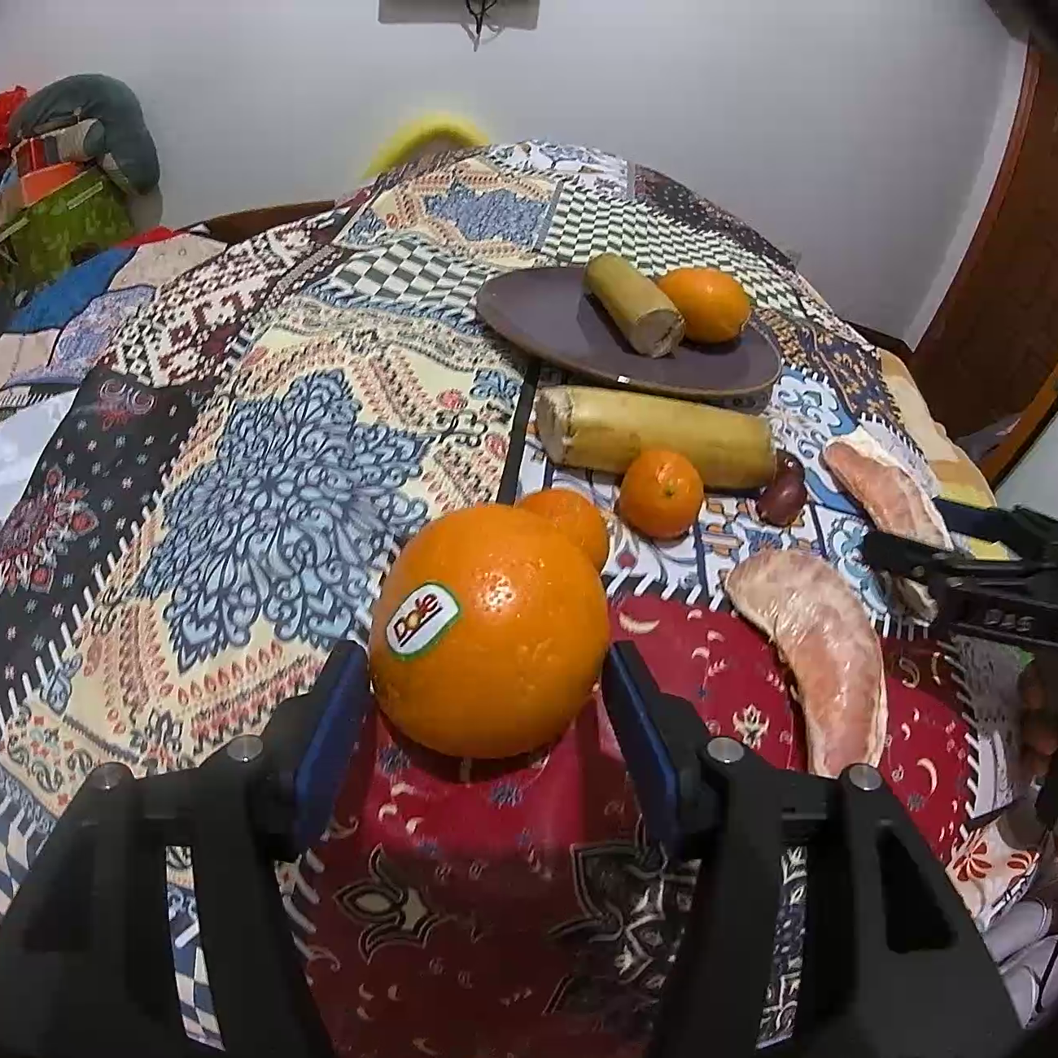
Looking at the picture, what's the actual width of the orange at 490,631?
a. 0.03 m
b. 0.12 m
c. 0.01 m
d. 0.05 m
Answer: d
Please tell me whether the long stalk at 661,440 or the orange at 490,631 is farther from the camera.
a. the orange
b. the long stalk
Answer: b
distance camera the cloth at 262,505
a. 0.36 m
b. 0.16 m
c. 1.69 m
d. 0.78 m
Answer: b
